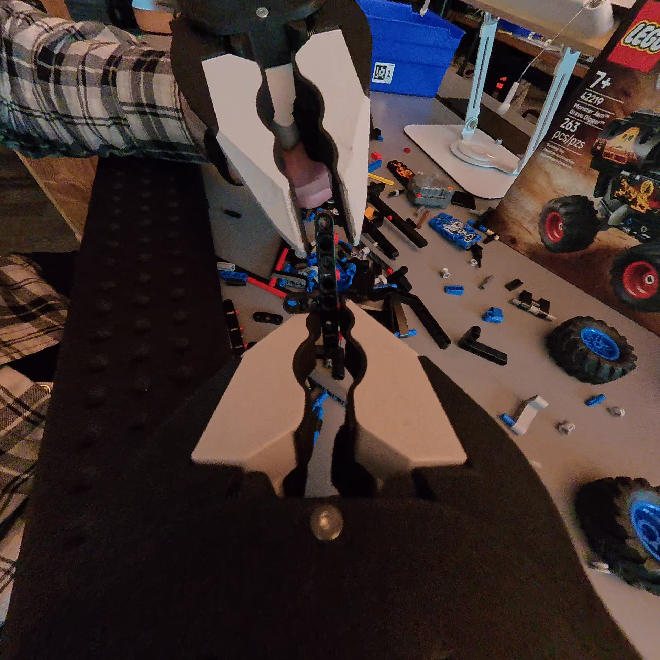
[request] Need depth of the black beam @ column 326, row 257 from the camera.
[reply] 11.8 centimeters
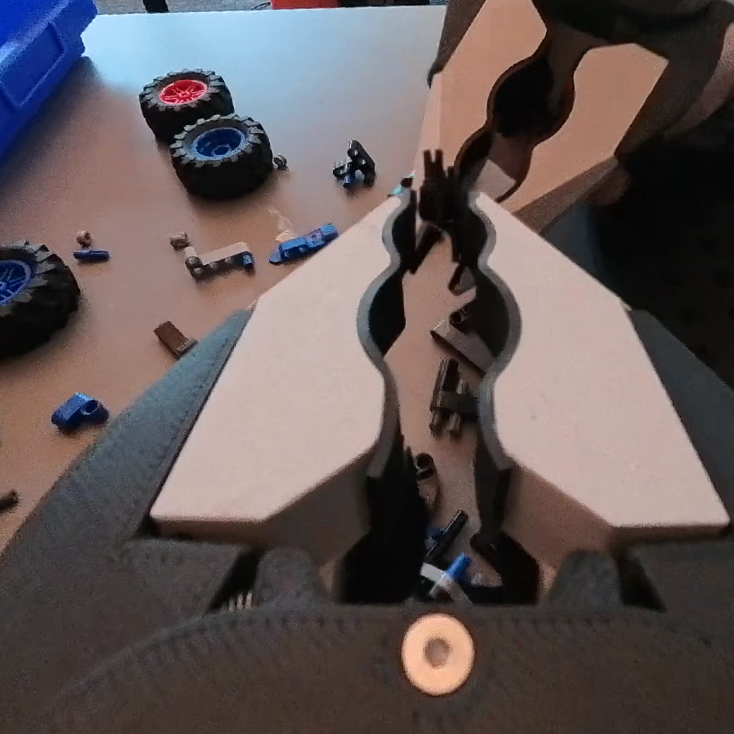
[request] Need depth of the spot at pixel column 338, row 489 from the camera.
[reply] 7.2 centimeters
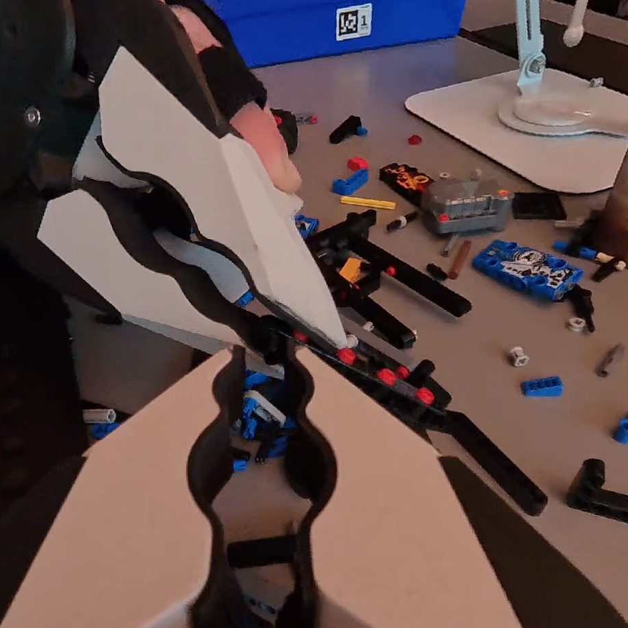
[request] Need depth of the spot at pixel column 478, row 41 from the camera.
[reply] 71.7 centimeters
